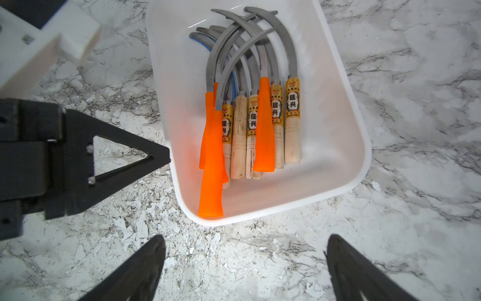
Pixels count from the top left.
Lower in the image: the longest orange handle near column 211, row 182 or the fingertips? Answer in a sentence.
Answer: The fingertips are lower in the image.
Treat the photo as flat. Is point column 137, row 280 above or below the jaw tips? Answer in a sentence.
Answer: In the photo, point column 137, row 280 is below the jaw tips.
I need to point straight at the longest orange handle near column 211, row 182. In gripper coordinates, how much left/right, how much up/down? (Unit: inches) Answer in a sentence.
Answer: To center the longest orange handle near column 211, row 182 on the tool axis, the gripper moves 1.7 in to the left and 2.2 in down.
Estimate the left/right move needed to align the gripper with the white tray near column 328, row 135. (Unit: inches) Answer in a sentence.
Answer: The side offset from the fingertips to the white tray near column 328, row 135 works out to 5.5 in to the right.
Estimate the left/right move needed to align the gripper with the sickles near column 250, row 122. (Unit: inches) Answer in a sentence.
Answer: The side offset from the fingertips to the sickles near column 250, row 122 works out to 0.5 in to the right.
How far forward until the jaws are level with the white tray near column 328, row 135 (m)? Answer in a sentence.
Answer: Along the gripper's pointing direction, the white tray near column 328, row 135 lies ahead of the fingertips by 0.192 m.
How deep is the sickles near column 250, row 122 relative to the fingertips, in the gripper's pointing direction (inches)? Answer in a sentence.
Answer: The fingertips would draw level with the sickles near column 250, row 122 after a forward move of 7.8 in.
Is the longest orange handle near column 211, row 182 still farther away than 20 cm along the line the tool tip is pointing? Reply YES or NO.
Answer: NO
